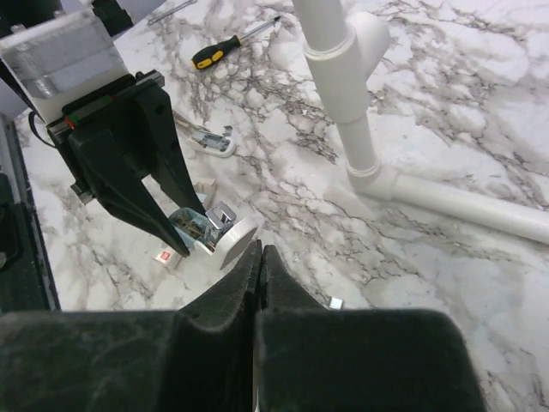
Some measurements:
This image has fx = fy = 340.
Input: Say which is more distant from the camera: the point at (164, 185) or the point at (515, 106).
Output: The point at (515, 106).
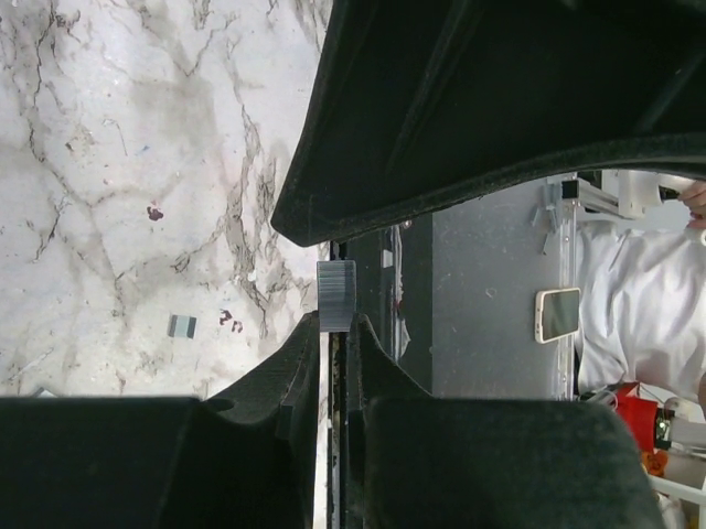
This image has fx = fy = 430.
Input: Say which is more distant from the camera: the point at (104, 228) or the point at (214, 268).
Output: The point at (214, 268).
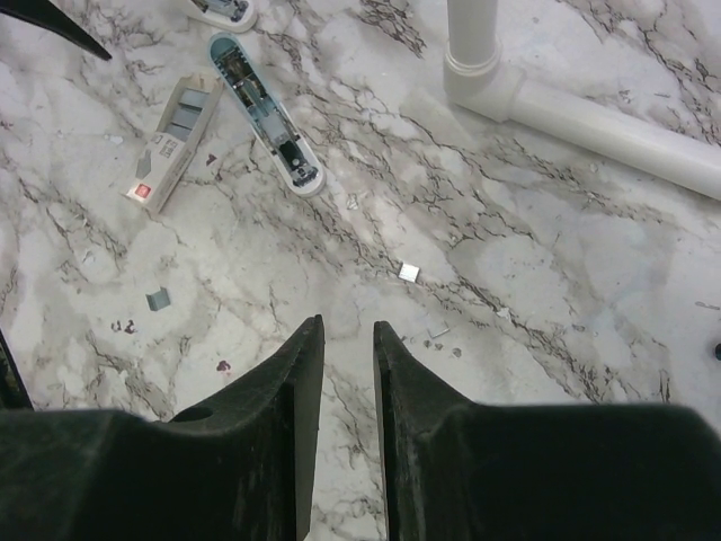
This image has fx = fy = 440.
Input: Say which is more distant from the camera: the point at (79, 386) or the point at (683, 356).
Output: The point at (79, 386).
